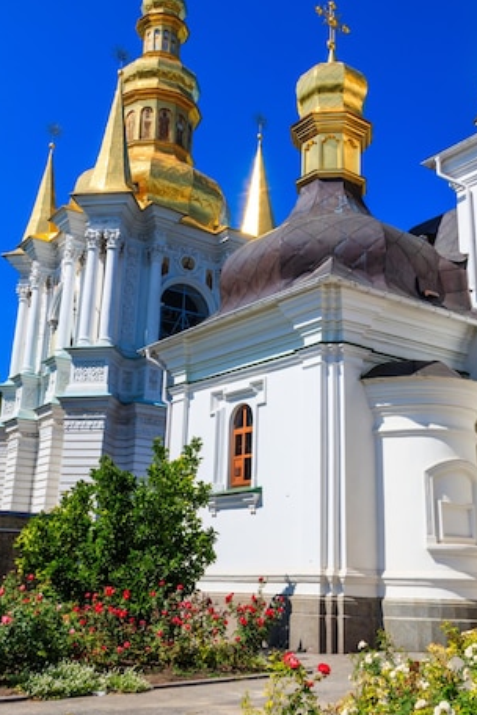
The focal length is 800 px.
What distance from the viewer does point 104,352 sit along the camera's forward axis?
27027mm

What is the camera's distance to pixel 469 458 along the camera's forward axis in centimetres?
1253

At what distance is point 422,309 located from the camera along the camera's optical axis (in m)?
13.6

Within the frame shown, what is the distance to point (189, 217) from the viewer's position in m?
31.5

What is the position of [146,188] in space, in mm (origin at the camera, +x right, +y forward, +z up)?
(-3636, 31501, 6688)

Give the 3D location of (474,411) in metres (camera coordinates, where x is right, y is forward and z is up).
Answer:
(3.83, 12.86, -0.88)

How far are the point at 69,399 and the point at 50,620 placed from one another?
18.6m

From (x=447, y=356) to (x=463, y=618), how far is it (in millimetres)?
4722

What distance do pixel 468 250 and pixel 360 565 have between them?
655 centimetres

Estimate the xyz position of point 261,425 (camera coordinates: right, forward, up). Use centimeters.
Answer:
(39, 1382, -118)

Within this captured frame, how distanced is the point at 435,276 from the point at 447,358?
5.46 feet

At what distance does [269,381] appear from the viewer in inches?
546

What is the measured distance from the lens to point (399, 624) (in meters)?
11.5

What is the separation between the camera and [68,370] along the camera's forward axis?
93.5ft

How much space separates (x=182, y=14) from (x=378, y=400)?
3031 centimetres

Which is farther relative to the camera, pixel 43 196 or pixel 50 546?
pixel 43 196

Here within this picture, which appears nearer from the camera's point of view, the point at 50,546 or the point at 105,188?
the point at 50,546

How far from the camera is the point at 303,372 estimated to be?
511 inches

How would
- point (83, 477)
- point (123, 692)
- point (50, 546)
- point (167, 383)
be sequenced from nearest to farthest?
point (123, 692), point (50, 546), point (167, 383), point (83, 477)

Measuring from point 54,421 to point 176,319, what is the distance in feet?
20.1

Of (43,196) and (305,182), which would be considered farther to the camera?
(43,196)

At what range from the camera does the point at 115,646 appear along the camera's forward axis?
9094 mm

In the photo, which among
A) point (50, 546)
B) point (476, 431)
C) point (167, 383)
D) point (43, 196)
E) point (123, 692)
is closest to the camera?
point (123, 692)
